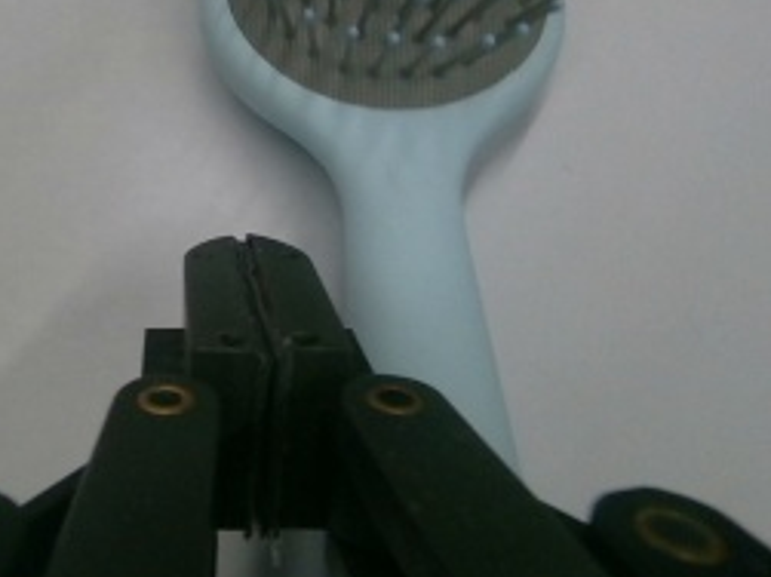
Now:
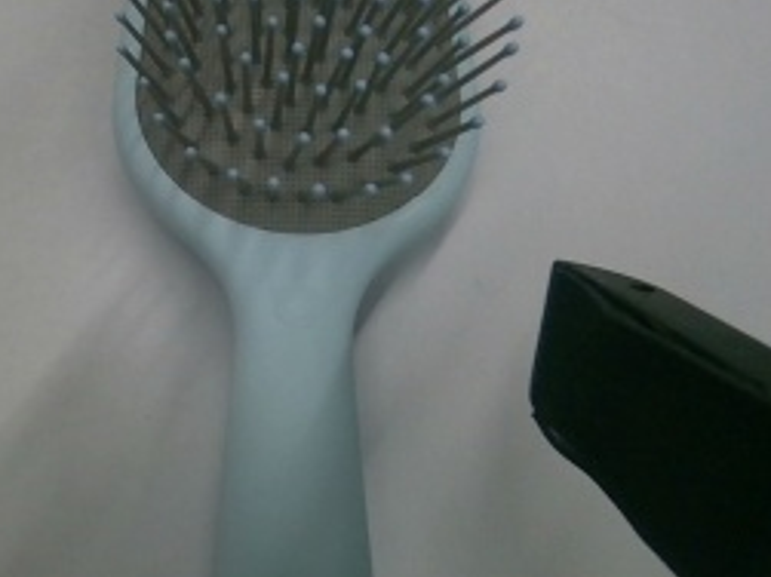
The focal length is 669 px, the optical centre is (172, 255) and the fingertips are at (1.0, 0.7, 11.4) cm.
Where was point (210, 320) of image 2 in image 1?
[307, 213]
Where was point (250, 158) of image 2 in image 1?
[350, 36]
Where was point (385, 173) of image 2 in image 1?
[482, 48]
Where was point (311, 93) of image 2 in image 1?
out of view
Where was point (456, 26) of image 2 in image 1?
out of view
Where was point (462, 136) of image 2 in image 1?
[551, 16]
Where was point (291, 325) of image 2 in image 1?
[405, 189]
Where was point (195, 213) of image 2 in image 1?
[296, 95]
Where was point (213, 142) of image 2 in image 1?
[312, 23]
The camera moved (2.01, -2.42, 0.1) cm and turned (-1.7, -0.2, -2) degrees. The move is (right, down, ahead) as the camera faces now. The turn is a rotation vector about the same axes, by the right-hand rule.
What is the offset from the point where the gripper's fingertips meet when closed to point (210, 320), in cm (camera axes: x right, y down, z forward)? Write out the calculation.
Match in image 1: (307, 213)
Lens distortion: small
Corrected for the turn = (307, 213) rotated by (1.7, 0.2, 2) degrees = (311, 198)
Shift in y = 198 - 320 = -122 px
Pixels from centre = 198 - 255 = -57 px
Depth = (focal length · move down - pixels from centre · move ahead) / shift = (669 · (-2.42) - (-57) · 0.1) / (-122) = (-1618.98 - (-5.7)) / (-122) = -1613.28 / (-122) = 13.2 cm
Right of the camera = (x - centre x) · depth / focal length = (210 - 172) · 13.2 / 669 = 0.7 cm
Down from the camera = (y - centre y) · depth / focal length = (320 - 255) · 13.2 / 669 = 1.3 cm
From the fingertips = (right, down, depth) - fingertips = (0.7, 1.3, 13.2) - (1.0, 0.7, 11.4) = (-0.3, 0.6, 1.8) cm
Between the fingers? no
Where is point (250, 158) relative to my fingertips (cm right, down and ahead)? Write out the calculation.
Match in image 1: (350, 36)
Lens distortion: small
Corrected for the turn = (350, 36) rotated by (1.7, 0.2, 2) degrees = (362, 20)
Shift in y = 20 - 158 = -138 px
Pixels from centre = 20 - 255 = -235 px
Depth = (focal length · move down - pixels from centre · move ahead) / shift = (669 · (-2.42) - (-235) · 0.1) / (-138) = (-1618.98 - (-23.5)) / (-138) = -1595.48 / (-138) = 11.6 cm
Right of the camera = (x - centre x) · depth / focal length = (250 - 172) · 11.6 / 669 = 1.4 cm
Down from the camera = (y - centre y) · depth / focal length = (158 - 255) · 11.6 / 669 = -1.7 cm
From the fingertips = (right, down, depth) - fingertips = (1.4, -1.7, 11.6) - (1.0, 0.7, 11.4) = (0.4, -2.4, 0.2) cm
Between the fingers? no
